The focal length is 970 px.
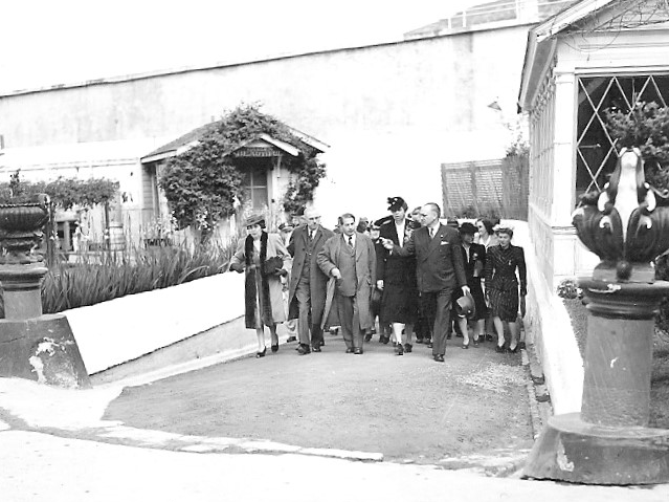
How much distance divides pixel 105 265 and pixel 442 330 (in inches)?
175

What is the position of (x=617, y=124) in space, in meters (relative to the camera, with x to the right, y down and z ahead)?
(3.08, -1.38, 10.48)

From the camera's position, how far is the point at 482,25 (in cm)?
2810

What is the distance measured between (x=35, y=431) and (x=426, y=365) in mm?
4651

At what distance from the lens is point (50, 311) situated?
11.2 meters

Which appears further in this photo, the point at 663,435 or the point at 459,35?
the point at 459,35

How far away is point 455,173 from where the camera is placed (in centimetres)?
2642

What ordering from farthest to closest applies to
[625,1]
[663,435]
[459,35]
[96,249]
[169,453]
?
[459,35], [96,249], [625,1], [169,453], [663,435]

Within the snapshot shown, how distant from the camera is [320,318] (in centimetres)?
1207

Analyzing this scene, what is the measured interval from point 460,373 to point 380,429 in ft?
9.15

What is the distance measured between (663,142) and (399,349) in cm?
390

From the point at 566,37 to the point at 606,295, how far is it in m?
7.01

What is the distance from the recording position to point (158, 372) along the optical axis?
1228 cm

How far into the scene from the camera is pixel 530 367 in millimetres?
11319

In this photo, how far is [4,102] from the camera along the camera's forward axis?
115ft

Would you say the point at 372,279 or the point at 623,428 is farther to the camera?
the point at 372,279

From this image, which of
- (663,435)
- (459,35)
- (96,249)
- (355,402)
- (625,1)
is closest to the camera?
(663,435)

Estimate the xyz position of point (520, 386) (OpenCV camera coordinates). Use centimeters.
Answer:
(197, 142, 1019)

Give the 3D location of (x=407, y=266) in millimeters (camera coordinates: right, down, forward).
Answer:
(901, 193, 11914)

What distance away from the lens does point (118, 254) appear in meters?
13.8

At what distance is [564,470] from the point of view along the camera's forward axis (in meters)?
5.65

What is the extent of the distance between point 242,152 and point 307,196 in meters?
1.99

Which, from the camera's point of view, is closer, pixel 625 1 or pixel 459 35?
pixel 625 1
